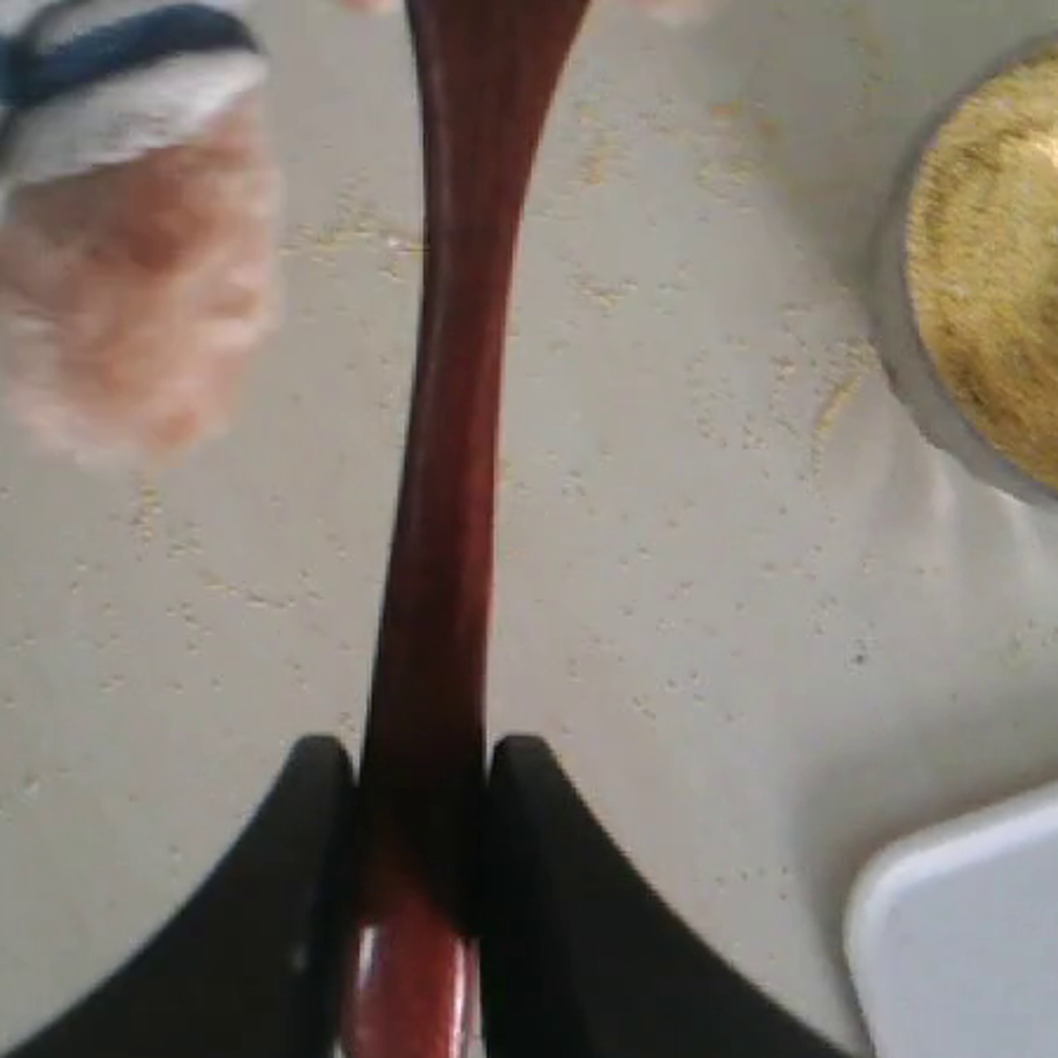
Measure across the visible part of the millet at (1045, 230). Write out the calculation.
Physical size ≈ 12.0 cm
Edge pixels: (1045, 59), (1045, 483)
Size in the image = 483 - 59 = 424 px
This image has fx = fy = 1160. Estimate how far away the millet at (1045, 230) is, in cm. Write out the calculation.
Distance = focal length * physical size / size in the image = 1160 * 12.0 / 424 = 32.8 cm
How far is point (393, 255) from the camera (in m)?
0.38
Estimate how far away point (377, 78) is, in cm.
38.3
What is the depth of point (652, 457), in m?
0.38
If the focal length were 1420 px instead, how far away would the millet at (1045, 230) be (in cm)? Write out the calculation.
Distance = focal length * physical size / size in the image = 1420 * 12.0 / 424 = 40.2 cm
